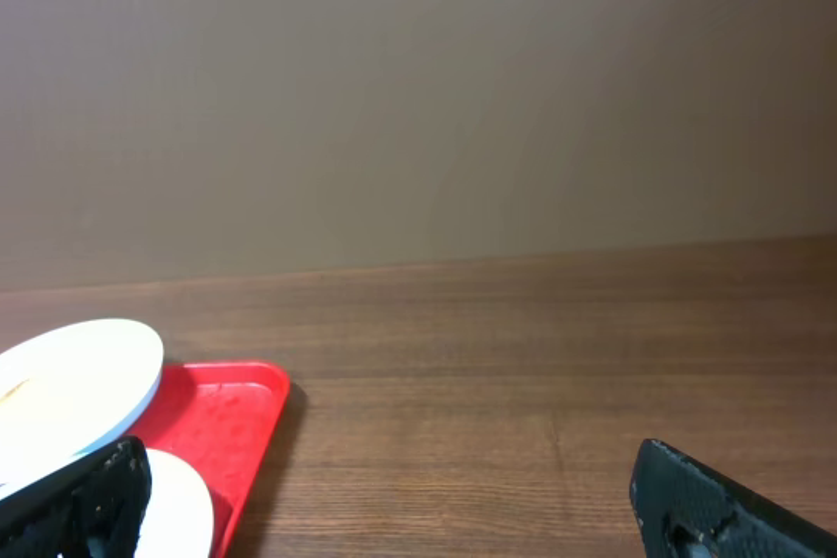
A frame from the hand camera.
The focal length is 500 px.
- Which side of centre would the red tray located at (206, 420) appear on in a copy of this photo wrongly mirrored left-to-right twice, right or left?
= left
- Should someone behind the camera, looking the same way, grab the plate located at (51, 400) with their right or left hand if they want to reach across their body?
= right
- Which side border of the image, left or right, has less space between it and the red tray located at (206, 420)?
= left
